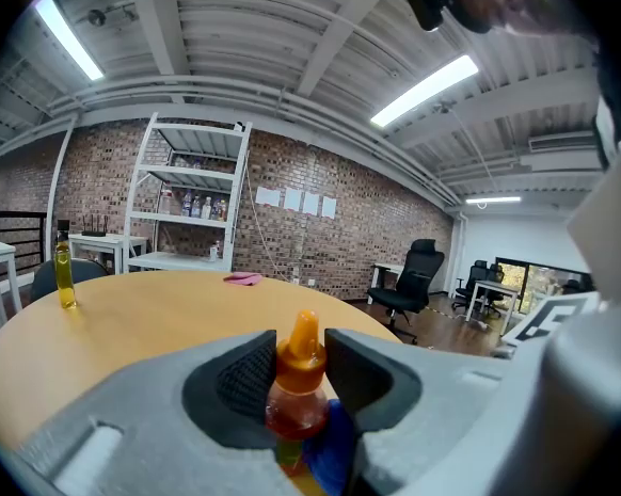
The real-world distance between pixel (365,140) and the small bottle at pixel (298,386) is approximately 2.74 metres.
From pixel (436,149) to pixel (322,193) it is 2.42 metres.
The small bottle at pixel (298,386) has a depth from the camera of 0.07 metres.
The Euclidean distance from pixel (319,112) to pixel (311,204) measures 1.26 metres.
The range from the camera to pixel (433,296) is 3.68 metres.
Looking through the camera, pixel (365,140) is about 2.09 metres away.
